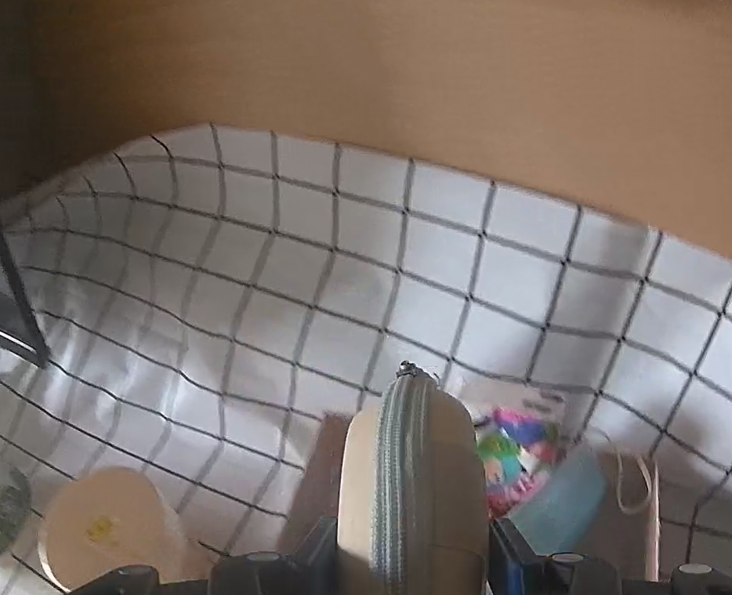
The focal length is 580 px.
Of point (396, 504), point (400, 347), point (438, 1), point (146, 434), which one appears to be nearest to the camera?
point (396, 504)

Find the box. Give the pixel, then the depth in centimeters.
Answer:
[634, 516], 25.5 centimeters

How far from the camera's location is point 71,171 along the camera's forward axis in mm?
418

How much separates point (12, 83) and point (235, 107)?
242 mm

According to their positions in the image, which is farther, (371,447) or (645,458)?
(645,458)

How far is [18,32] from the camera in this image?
0.387 metres

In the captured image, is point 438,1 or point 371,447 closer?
point 371,447

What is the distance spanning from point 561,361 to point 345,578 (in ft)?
0.767

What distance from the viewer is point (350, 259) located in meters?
0.356

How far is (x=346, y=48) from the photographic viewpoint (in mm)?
293

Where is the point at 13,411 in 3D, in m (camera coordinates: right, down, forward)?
(-0.302, 0.084, 0.429)

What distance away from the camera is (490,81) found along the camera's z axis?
26.8 cm

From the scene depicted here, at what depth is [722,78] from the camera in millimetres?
207

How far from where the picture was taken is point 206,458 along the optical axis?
39.0 centimetres

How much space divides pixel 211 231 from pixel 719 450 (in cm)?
35.0

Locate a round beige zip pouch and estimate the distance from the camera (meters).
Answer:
(407, 539), 0.103 meters

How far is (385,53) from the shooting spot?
28.5 cm

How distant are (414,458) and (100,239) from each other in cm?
43.1

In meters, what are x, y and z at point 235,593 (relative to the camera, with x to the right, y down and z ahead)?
(-0.020, 0.043, 0.078)
